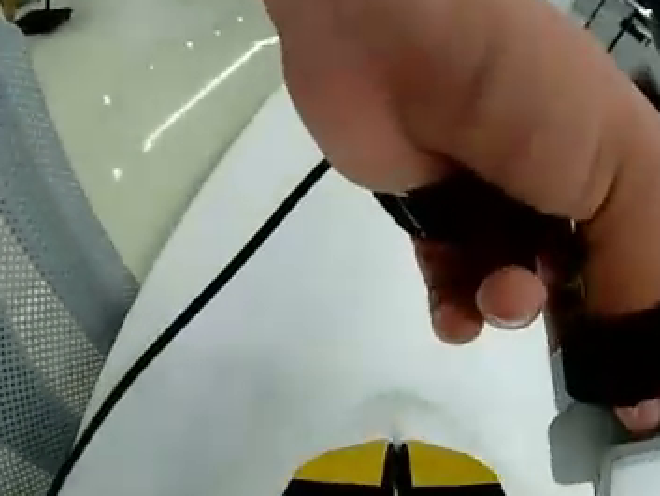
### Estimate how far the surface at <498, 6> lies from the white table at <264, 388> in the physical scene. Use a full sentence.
distance from the white table at <264, 388> to the surface at <498, 6> is roughly 7.7 in

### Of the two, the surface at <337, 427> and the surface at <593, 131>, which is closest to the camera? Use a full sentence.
Of the surface at <593, 131> and the surface at <337, 427>, the one nearer the lens is the surface at <593, 131>.

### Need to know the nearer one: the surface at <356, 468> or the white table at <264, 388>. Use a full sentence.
In the comparison between the surface at <356, 468> and the white table at <264, 388>, the closer to the camera is the surface at <356, 468>.

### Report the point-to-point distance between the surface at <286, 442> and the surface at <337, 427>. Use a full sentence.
A straight line from the surface at <286, 442> to the surface at <337, 427> would be 1.1 in long.

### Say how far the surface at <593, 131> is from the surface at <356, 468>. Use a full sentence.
As the crow flies, the surface at <593, 131> to the surface at <356, 468> is 3.7 in.

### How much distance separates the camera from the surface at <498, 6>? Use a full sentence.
The surface at <498, 6> lies at roughly 2.2 in from the camera.

